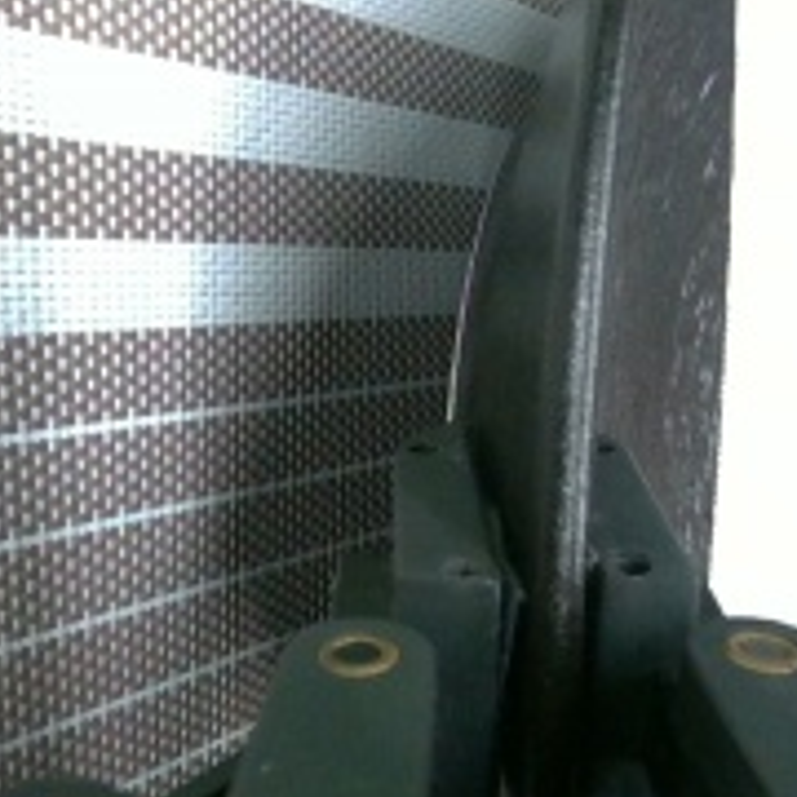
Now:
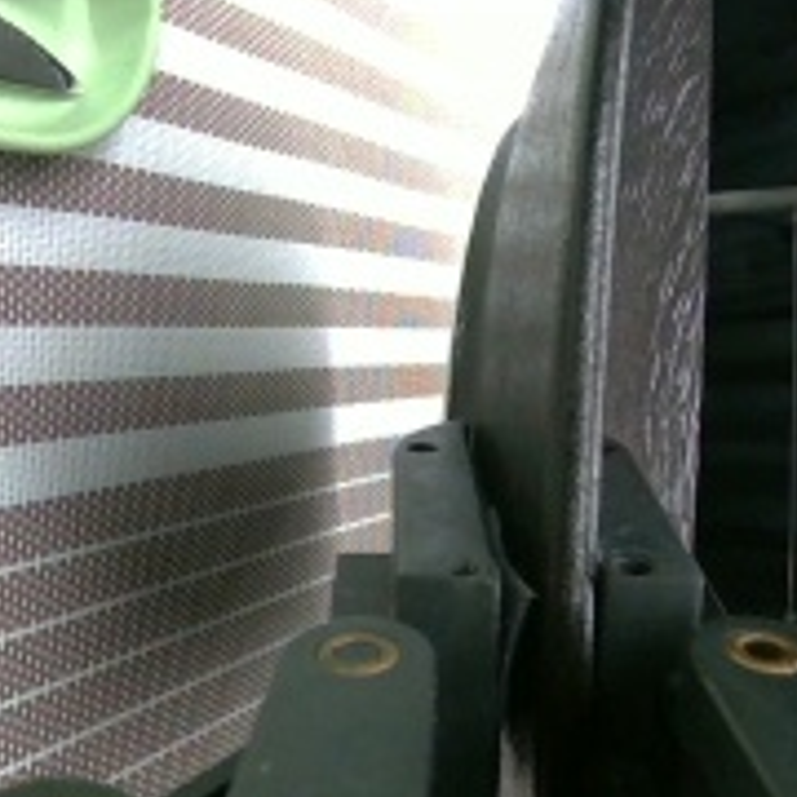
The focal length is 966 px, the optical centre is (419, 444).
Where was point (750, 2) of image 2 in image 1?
out of view
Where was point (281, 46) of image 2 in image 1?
out of view
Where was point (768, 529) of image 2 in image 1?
out of view
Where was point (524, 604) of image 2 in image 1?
on the gripper
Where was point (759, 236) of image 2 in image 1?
out of view
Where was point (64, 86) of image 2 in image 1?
out of view
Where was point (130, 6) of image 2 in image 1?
out of view
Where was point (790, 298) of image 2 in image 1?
out of view
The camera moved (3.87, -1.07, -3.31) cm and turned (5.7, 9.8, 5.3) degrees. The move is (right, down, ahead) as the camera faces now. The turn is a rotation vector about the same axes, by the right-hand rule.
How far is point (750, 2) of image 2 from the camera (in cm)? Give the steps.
In image 1: out of view, so can't triangulate
Estimated depth ≈ 167.3 cm
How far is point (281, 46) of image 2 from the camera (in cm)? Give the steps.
In image 1: out of view, so can't triangulate
Estimated depth ≈ 24.9 cm
